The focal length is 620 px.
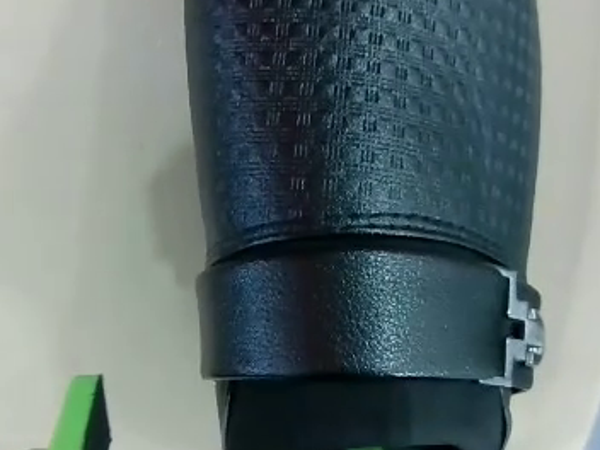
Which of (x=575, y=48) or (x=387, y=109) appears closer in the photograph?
(x=387, y=109)

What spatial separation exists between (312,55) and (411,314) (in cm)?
5.1

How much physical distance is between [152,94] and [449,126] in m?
0.094

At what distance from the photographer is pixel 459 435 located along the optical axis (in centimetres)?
11.1

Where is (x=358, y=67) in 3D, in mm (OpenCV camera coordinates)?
(11, -29, 113)

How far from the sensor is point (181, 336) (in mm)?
214

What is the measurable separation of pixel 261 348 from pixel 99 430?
0.042 meters

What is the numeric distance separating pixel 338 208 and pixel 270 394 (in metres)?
0.036

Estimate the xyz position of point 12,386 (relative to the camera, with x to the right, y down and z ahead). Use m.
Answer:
(-0.116, 0.067, 0.228)

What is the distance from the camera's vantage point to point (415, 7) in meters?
0.115

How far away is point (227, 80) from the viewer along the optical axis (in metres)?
0.122

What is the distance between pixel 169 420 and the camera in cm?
23.4

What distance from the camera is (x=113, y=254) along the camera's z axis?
0.199m

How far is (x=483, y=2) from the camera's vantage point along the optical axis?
4.76 inches

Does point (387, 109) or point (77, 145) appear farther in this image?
point (77, 145)

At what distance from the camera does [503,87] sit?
0.125 metres

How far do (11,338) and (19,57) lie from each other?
4.34 inches

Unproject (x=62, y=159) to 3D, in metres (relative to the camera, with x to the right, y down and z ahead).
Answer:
(-0.074, -0.021, 0.183)

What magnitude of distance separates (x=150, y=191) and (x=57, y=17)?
0.199 ft

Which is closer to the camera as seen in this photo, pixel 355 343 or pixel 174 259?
pixel 355 343

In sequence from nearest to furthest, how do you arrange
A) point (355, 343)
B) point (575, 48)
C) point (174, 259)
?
point (355, 343)
point (575, 48)
point (174, 259)

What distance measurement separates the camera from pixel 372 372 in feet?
0.348

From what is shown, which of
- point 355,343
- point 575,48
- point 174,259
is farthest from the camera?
point 174,259
